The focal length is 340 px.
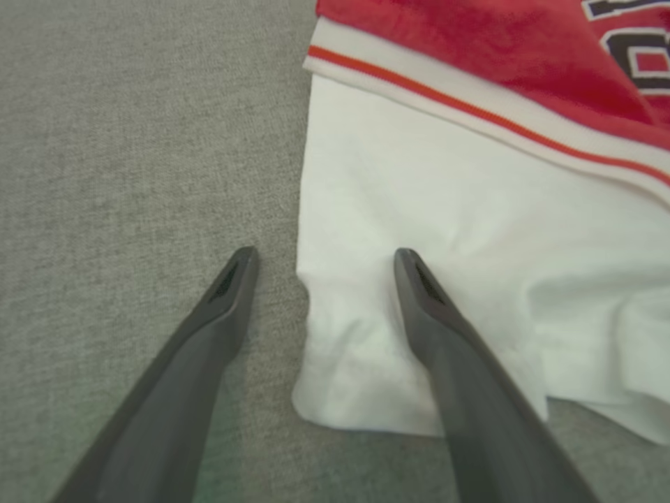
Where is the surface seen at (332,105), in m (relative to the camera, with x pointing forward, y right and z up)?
(0.123, -0.001, 0.054)

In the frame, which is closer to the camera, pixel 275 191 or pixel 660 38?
pixel 275 191

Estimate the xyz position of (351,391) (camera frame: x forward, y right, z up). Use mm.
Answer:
(86, 4, -35)

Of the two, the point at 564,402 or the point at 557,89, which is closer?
the point at 564,402

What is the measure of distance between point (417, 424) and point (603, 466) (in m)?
0.050

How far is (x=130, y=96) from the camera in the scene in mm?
123

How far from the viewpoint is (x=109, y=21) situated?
14.7 cm

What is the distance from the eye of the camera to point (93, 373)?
8.2 cm

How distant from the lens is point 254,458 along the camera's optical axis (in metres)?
0.080

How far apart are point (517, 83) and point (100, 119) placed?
152mm

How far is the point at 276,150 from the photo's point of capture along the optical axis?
0.115 m

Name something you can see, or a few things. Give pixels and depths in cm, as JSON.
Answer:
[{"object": "white sleeve", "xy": [459, 231], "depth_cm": 10.8}, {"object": "bare grey cushion", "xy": [41, 174], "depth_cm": 10.4}]

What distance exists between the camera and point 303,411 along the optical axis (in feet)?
0.276

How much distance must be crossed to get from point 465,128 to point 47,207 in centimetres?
14.3

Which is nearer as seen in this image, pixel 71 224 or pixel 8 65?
pixel 71 224

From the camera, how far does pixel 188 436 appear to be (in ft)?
0.209

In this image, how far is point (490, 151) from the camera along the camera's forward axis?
0.120 metres
